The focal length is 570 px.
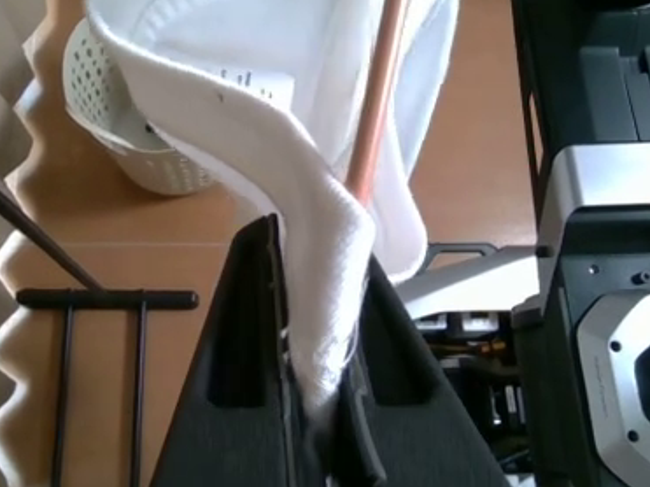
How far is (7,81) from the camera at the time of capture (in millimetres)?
1119

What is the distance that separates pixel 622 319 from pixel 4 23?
46.34 inches

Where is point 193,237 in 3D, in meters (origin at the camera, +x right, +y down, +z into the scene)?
(-0.305, -0.015, 1.293)

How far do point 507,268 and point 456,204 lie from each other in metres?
0.342

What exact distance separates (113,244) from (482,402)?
843 mm

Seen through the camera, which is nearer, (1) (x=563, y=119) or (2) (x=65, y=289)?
(1) (x=563, y=119)

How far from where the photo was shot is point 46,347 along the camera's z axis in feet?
3.839

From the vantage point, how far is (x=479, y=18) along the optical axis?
155.4cm

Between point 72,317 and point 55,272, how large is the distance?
0.386 ft

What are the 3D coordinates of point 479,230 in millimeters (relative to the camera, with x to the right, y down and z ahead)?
(348, -30, 1370)

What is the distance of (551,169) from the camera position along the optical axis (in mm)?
466

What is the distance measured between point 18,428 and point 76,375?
0.159 meters

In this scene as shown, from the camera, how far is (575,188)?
449 mm

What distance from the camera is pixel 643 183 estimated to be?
1.483 feet

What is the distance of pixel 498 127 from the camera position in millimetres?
1456

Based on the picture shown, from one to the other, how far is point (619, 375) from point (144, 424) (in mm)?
969

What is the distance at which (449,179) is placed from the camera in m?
1.404

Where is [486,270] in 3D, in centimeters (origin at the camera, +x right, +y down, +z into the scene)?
(28.7, 5.0, 107.6)

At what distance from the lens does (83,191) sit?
1294 mm

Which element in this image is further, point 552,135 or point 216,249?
point 216,249

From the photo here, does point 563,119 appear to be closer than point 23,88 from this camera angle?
Yes
